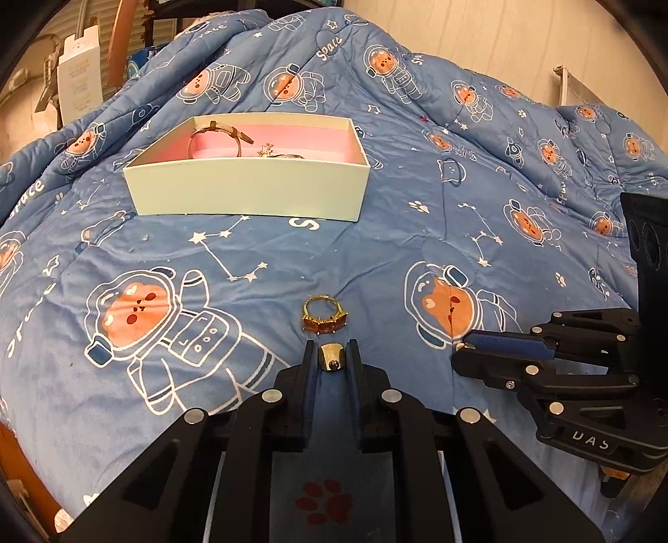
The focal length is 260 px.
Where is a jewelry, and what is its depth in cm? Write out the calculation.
Location: (316, 325)
Edge pixels: (302, 314), (347, 314)
Size in pixels = 347 - 302 = 45 px
Real size ≈ 2.4 cm
Depth = focal length × real size / size in pixels = 260 × 2.4 / 45 = 13.9 cm
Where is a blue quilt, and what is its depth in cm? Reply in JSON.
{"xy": [492, 219], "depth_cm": 25.4}
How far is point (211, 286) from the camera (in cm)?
13.6
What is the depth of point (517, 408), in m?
0.110
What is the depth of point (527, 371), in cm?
9.0
